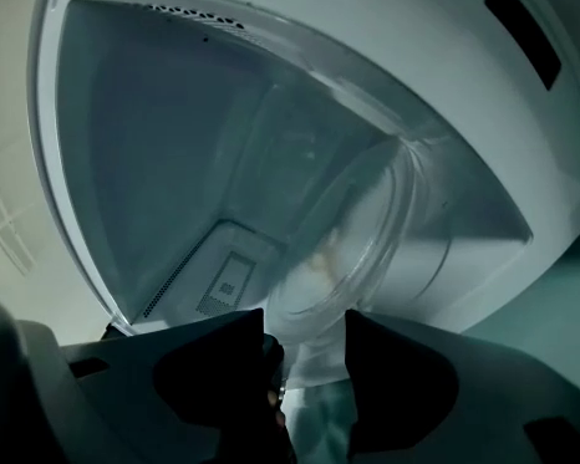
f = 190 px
Q: How much extra distance from the camera does pixel column 278, row 243 have compared with pixel column 306, row 185?
(a) 13.6 centimeters
(b) 4.2 centimeters
(c) 7.6 centimeters
A: (c) 7.6 centimeters
Q: What distance separates pixel column 219, row 300 from the camera?
(a) 60.0 centimeters
(b) 29.8 centimeters
A: (b) 29.8 centimeters
Q: Of pixel column 261, row 123 and pixel column 249, row 185, which one is farther from the camera?
(a) pixel column 261, row 123
(b) pixel column 249, row 185
A: (b) pixel column 249, row 185
Q: Compare pixel column 284, row 134 with pixel column 270, row 274: which one is closer to the camera?
(a) pixel column 284, row 134
(b) pixel column 270, row 274
A: (a) pixel column 284, row 134
Q: Can you estimate how far pixel column 278, row 243 is from pixel column 306, row 185?
(a) 25.4 centimeters
(b) 14.5 centimeters
A: (b) 14.5 centimeters
Q: Pixel column 261, row 123 from pixel column 219, row 300, distance?
(a) 16.0 centimeters
(b) 29.7 centimeters
(c) 8.6 centimeters
A: (b) 29.7 centimeters
